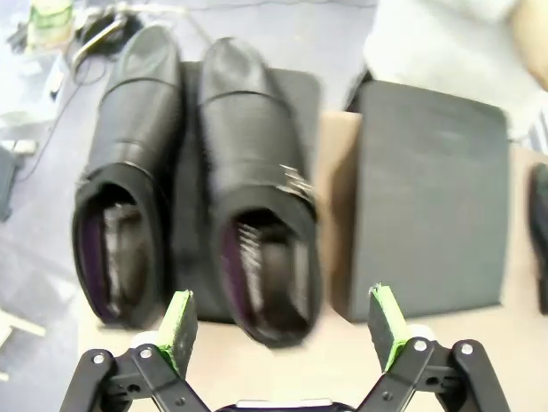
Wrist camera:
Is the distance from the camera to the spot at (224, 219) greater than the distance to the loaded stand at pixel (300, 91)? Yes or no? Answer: no
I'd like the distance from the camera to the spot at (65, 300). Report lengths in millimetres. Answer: 1125
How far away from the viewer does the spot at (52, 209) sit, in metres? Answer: 1.230
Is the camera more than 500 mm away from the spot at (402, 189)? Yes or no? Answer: no
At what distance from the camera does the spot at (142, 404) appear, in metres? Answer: 0.309
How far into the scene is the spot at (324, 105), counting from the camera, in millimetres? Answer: 1467
